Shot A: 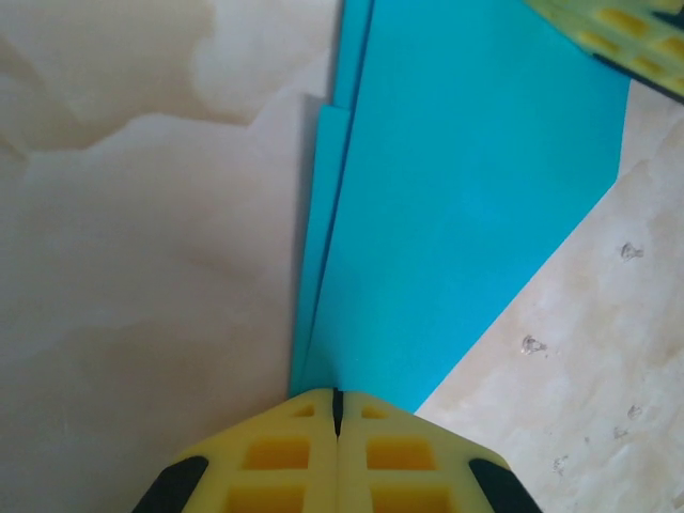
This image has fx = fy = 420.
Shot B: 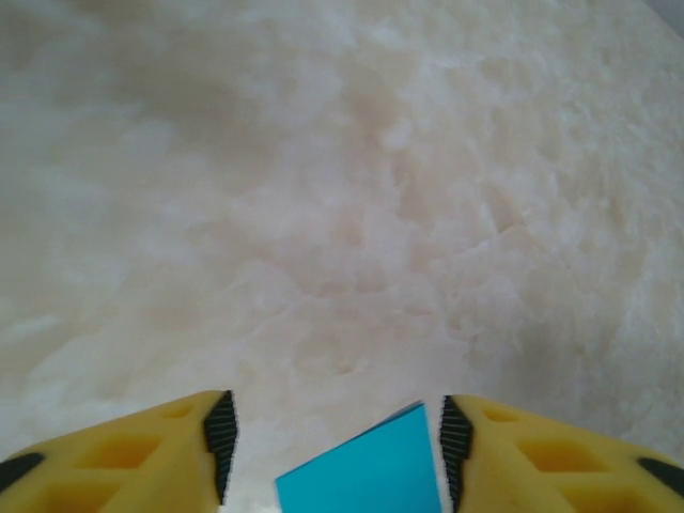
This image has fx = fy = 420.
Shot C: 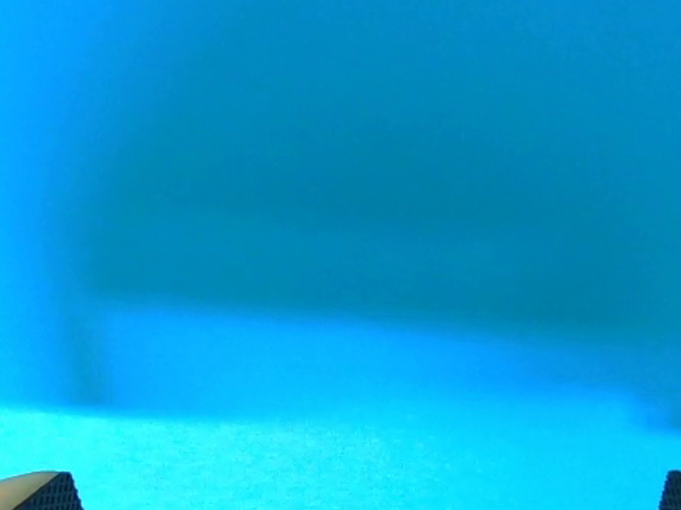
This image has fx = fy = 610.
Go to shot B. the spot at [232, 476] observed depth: 19.0 cm
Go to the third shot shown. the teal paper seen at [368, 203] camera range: 9.6 cm
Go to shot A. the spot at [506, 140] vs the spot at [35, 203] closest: the spot at [35, 203]
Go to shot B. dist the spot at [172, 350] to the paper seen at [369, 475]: 13.1 cm
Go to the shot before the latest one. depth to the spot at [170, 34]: 17.7 cm
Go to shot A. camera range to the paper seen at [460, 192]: 10.0 cm
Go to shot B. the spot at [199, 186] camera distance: 18.3 cm
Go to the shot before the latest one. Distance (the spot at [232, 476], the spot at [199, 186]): 13.1 cm
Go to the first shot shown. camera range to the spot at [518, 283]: 11.8 cm
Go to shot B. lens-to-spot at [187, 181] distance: 18.0 cm
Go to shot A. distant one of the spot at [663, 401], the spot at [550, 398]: the spot at [663, 401]
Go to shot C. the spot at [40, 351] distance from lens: 10.9 cm
